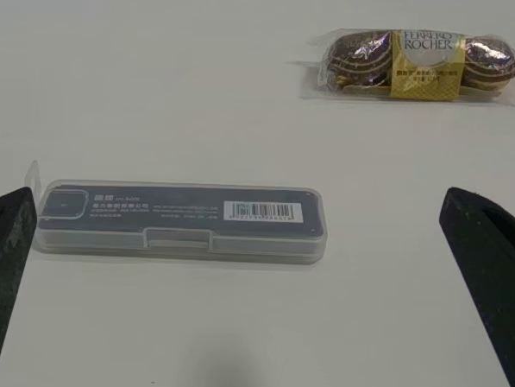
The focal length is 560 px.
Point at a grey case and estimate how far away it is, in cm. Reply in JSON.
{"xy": [180, 219], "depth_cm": 29.2}
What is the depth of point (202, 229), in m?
0.287
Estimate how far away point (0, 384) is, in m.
0.244
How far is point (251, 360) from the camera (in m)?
0.251
